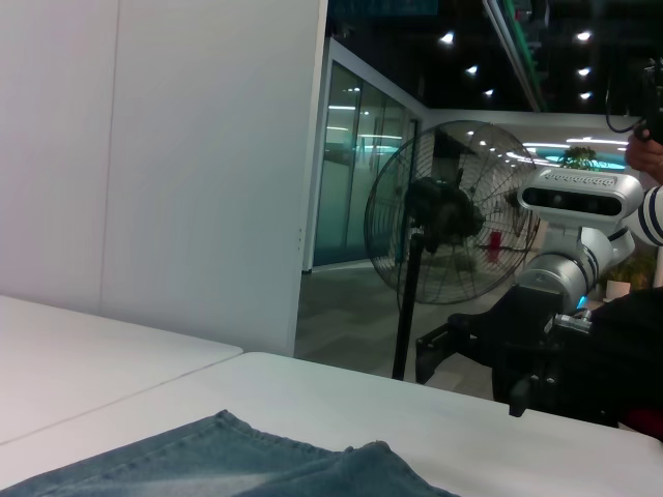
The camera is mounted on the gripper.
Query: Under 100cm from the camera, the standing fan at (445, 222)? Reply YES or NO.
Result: NO
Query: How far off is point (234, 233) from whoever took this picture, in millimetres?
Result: around 1068mm
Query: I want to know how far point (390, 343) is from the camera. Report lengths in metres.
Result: around 3.958m
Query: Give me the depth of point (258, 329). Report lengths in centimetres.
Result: around 106.1cm
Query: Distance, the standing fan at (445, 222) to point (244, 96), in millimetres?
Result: around 919mm
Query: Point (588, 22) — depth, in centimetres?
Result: around 612.3cm
